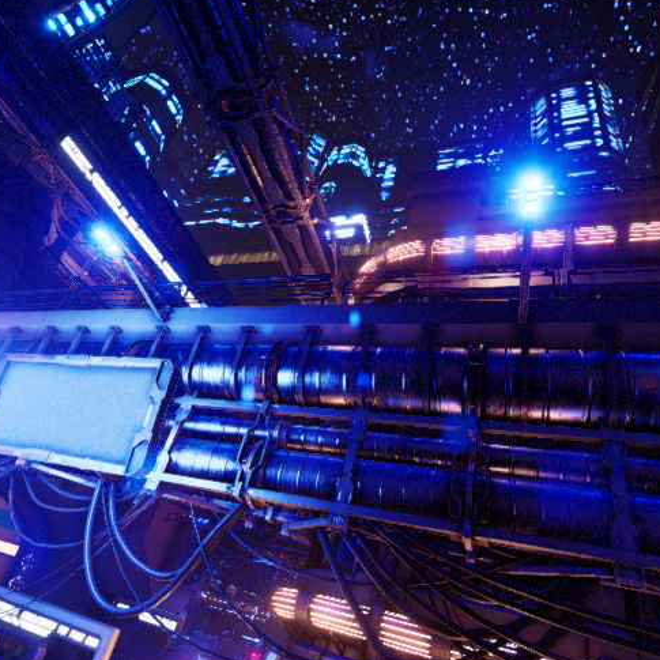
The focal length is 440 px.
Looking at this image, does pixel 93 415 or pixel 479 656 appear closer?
pixel 479 656

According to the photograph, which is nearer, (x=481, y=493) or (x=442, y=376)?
(x=481, y=493)

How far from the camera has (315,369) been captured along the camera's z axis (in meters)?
10.9

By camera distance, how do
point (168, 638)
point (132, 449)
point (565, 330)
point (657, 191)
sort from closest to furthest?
point (565, 330) → point (132, 449) → point (657, 191) → point (168, 638)

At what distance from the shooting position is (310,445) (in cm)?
1133

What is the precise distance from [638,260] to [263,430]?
32.2ft

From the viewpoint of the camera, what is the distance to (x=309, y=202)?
19203 millimetres

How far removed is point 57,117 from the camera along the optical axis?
41967 mm

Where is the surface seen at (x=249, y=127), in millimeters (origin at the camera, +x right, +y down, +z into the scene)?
(-3111, -7701, 16918)

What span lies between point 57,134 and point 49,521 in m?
36.3

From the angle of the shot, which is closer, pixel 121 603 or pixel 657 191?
pixel 657 191

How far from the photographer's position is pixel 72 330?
14762 mm

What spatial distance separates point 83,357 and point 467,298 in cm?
1367

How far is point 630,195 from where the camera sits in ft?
66.3

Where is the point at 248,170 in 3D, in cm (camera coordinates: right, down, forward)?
(-357, -682, 1900)

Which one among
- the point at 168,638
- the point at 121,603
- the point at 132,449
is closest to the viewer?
the point at 132,449

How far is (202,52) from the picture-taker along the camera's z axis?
1561cm

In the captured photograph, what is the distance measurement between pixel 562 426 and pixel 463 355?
2393 mm

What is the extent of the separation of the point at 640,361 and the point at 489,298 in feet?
28.0

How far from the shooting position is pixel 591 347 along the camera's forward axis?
990cm

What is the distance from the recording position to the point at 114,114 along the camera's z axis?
79.8m

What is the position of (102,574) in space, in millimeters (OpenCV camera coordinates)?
(-15754, 16986, 28556)

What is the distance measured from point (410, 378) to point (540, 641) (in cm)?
533
